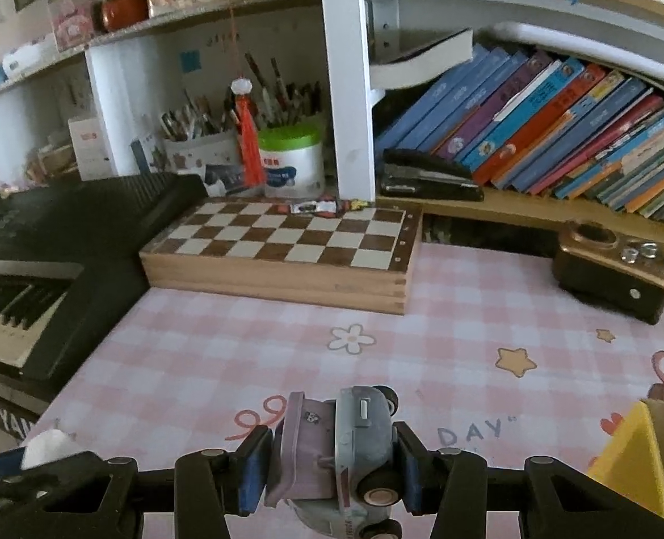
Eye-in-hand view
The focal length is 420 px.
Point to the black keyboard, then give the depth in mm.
(7, 274), 484 mm

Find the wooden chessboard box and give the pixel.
(285, 252)

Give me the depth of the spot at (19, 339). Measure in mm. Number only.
367

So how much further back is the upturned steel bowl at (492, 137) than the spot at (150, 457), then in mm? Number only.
not in frame

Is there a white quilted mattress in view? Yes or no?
no

